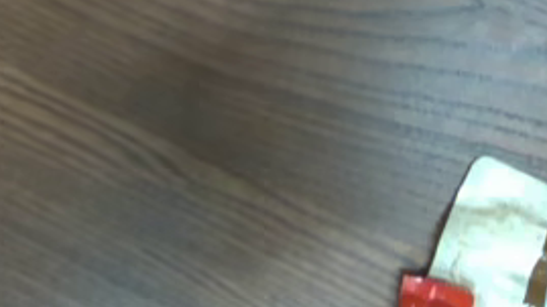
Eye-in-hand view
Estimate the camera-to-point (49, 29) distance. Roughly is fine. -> 320mm
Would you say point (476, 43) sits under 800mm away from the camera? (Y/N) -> Y
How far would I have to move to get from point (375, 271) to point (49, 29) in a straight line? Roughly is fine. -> 199mm
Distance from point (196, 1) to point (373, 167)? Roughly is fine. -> 117mm
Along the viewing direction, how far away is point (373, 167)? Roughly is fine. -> 321mm
